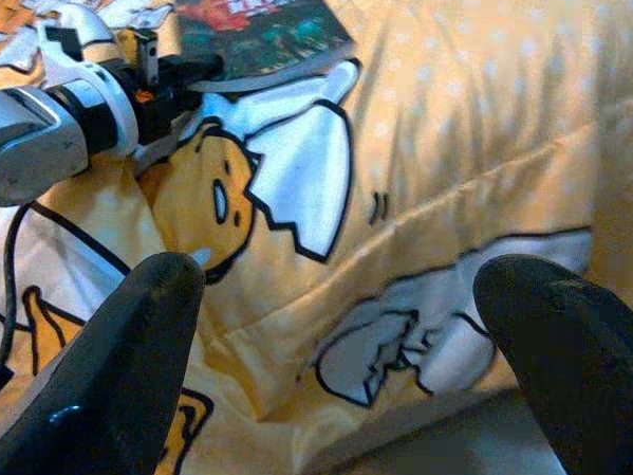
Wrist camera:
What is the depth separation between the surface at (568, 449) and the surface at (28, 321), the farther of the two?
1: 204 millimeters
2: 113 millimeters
1
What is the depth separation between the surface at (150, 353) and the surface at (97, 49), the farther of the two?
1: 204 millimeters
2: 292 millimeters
2
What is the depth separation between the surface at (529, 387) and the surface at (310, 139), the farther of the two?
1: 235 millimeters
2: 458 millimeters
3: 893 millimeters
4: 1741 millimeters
1
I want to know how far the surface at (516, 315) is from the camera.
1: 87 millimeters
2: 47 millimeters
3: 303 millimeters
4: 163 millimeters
1
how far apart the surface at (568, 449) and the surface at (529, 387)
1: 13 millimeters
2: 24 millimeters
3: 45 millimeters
1
